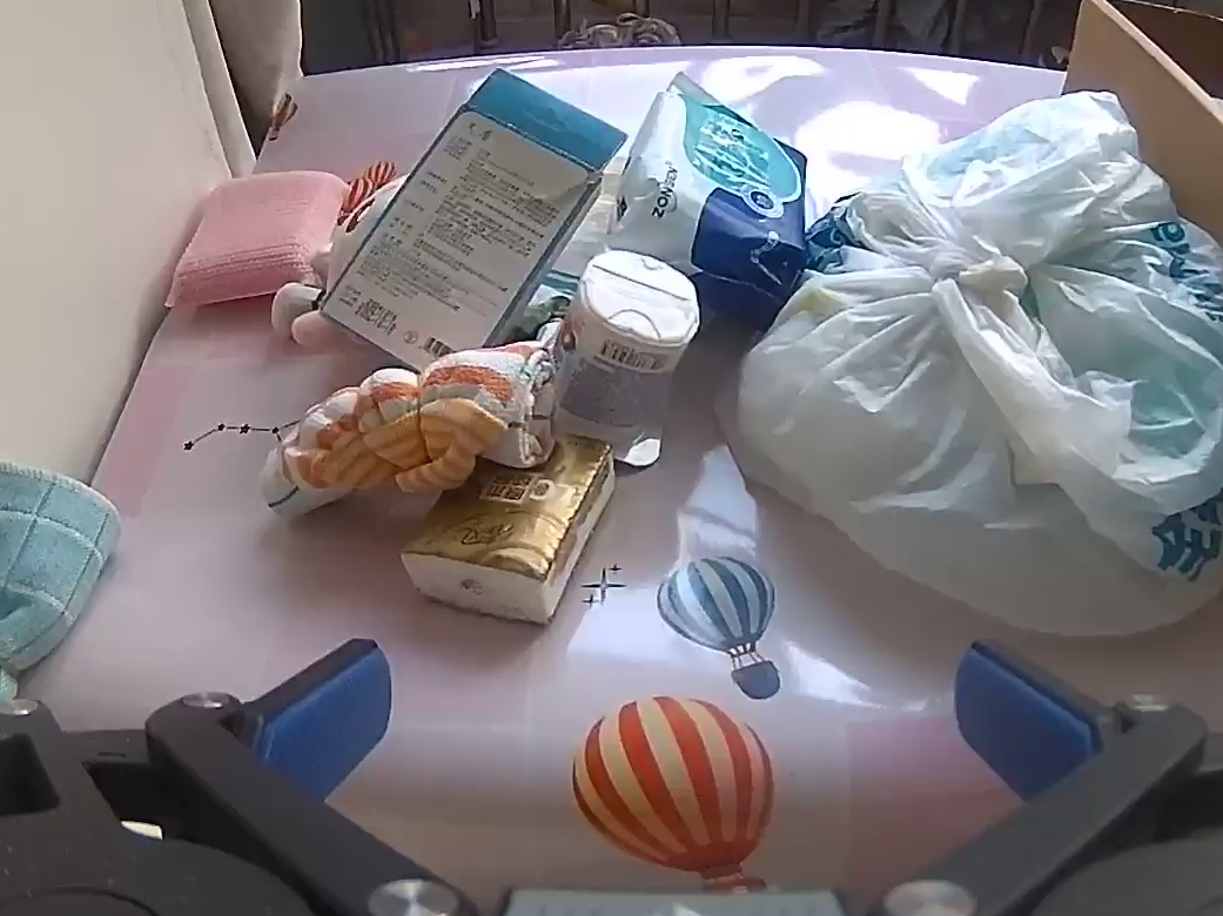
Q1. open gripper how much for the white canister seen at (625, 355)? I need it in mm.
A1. 41 millimeters.

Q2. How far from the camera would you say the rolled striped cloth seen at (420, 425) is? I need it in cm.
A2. 27.7 centimeters.

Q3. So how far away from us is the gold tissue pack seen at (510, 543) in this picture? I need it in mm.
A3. 279 millimeters.

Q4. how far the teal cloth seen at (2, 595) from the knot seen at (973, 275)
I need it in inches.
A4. 14.1 inches.

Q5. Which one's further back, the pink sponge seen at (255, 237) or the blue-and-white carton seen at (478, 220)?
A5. The pink sponge.

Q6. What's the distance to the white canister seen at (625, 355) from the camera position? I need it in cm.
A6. 29.6 centimeters.

